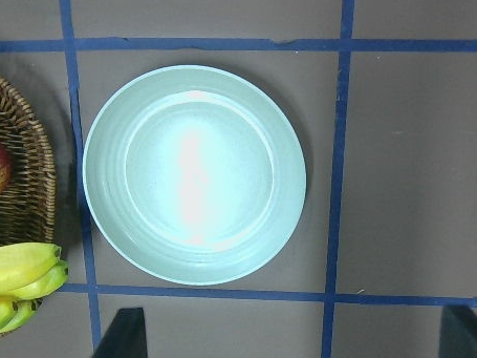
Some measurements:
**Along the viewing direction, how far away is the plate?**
Somewhere near 447 millimetres.

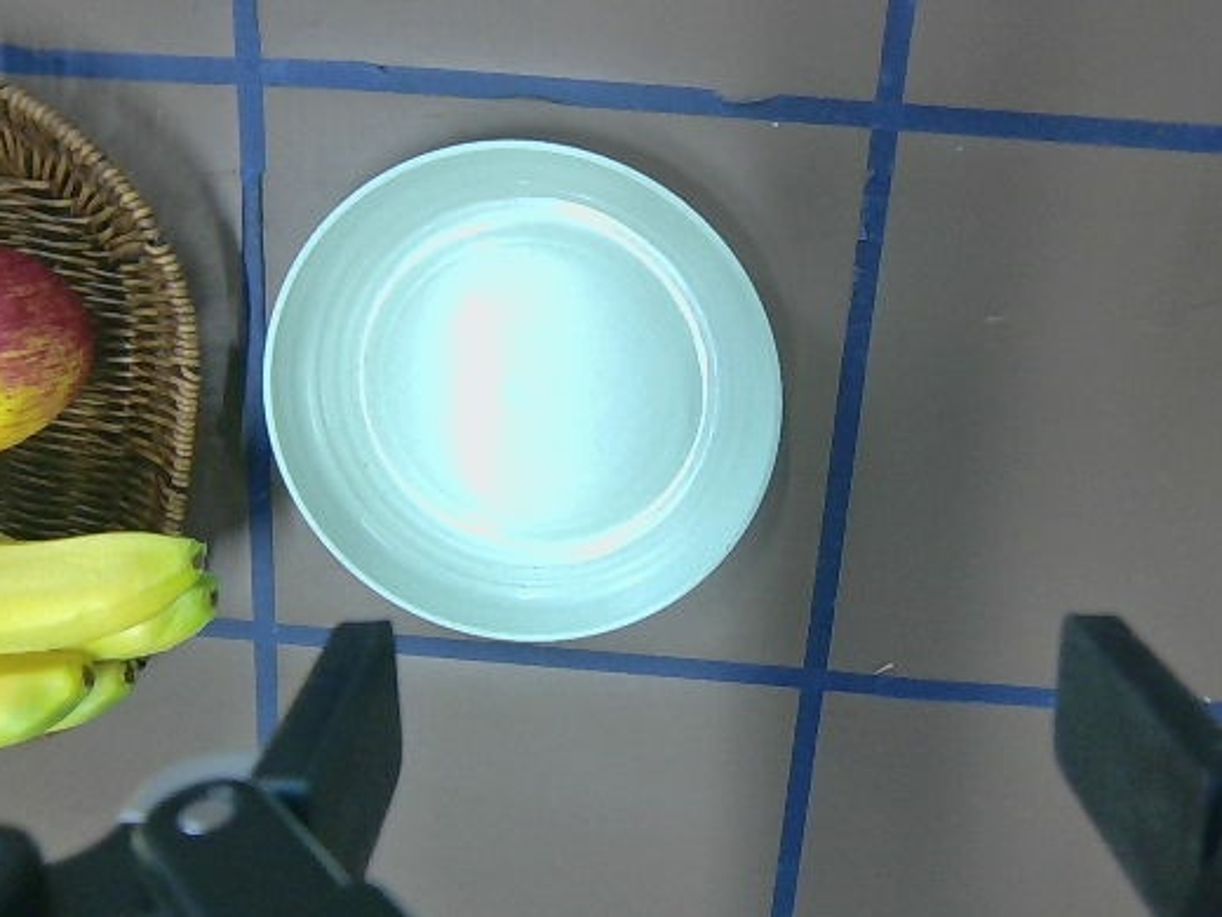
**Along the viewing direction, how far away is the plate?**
Somewhere near 434 millimetres.

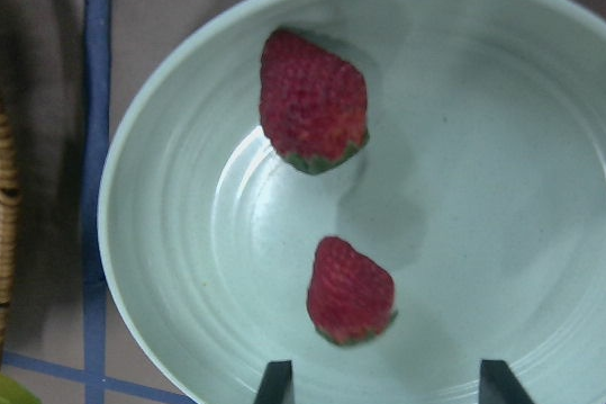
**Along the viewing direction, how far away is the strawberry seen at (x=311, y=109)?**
Somewhere near 139 millimetres.

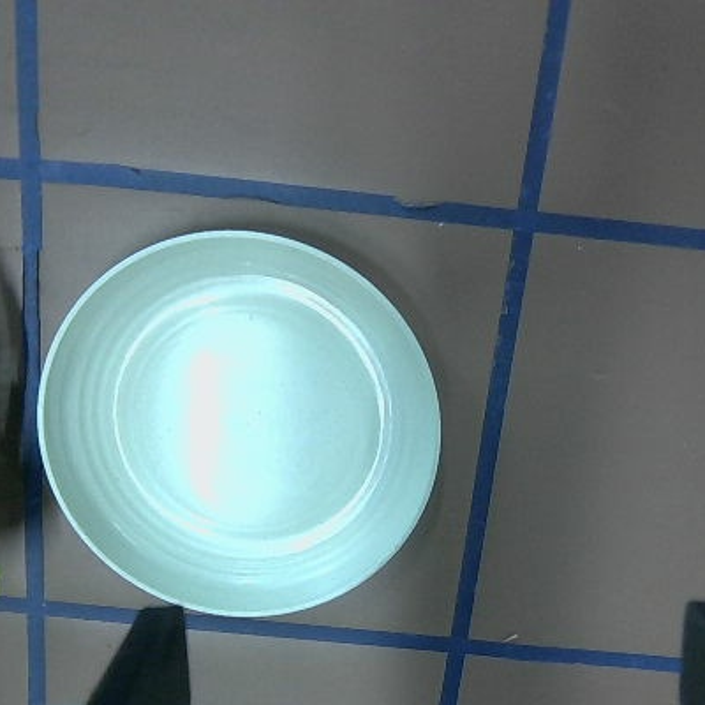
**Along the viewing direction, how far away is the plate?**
Somewhere near 423 millimetres.

